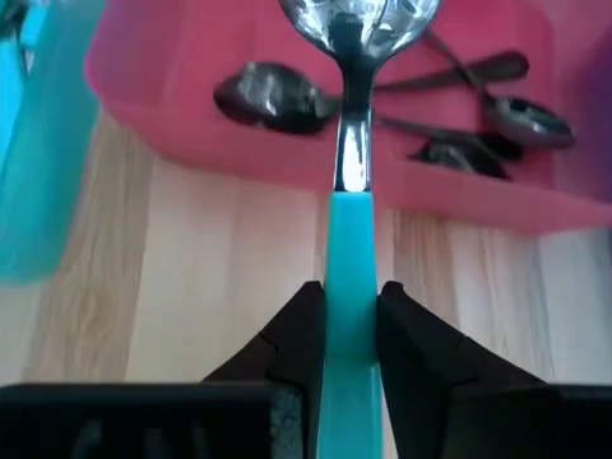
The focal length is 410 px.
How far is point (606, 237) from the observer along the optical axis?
246 mm

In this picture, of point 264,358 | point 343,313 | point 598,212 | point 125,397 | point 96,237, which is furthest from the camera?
point 96,237

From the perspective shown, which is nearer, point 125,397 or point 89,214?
point 125,397

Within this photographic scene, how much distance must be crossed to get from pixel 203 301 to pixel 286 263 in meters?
0.047

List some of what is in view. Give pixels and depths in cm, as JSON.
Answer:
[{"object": "silver bowl", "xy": [358, 19], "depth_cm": 10.6}]

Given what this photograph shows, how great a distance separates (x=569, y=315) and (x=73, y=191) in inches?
11.00

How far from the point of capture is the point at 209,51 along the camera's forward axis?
24.9 centimetres

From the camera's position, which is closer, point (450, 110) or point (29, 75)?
point (29, 75)

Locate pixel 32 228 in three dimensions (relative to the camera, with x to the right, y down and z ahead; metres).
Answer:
(-0.133, 0.000, 0.200)

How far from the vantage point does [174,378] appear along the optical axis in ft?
0.651

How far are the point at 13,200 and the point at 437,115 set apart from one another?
235 mm

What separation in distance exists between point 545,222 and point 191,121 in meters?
0.181

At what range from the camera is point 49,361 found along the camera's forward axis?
0.638 feet

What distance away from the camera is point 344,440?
0.090 m

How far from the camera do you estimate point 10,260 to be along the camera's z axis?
0.197 metres

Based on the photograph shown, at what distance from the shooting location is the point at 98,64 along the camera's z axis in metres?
0.173

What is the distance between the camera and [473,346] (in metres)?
0.070

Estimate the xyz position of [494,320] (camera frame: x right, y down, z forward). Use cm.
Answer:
(10.2, 5.0, 22.4)
